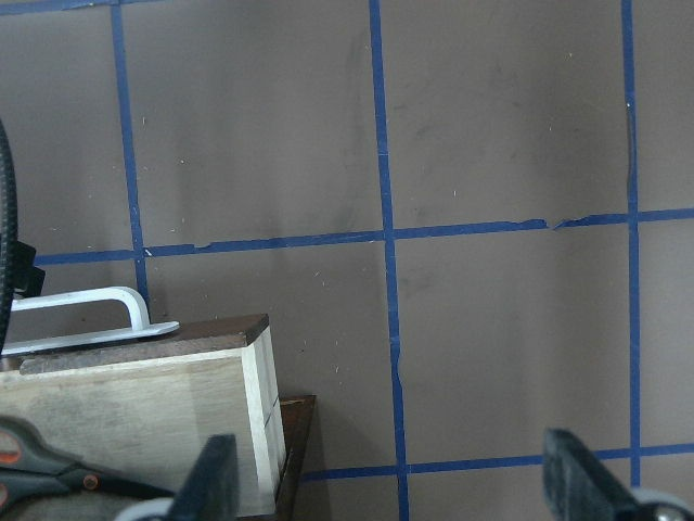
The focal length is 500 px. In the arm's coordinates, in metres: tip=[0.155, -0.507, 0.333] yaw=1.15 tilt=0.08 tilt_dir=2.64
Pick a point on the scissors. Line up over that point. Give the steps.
Scissors: at (33, 471)
Where the gripper would land: (362, 311)
Offset right in the image ≈ -0.216 m
Offset up in the image ≈ -0.077 m
Image right, in the arm's axes = (cos(yaw), sin(yaw)) = (cos(1.15), sin(1.15)) = (0.408, 0.913)
Image up, in the arm's axes = (-sin(yaw), cos(yaw)) = (-0.913, 0.408)
Move = offset right · image right + offset up · image up = -0.216 · (0.408, 0.913) + (-0.077) · (-0.913, 0.408) = (-0.018, -0.229) m
Target = tip + move = (0.155, -0.507) + (-0.018, -0.229) = (0.137, -0.736) m
Distance to move = √((-0.018)² + (-0.229)²) = 0.230 m
Lined up before the move (within 0.02 m)? 0.230 ≥ 0.02, so no
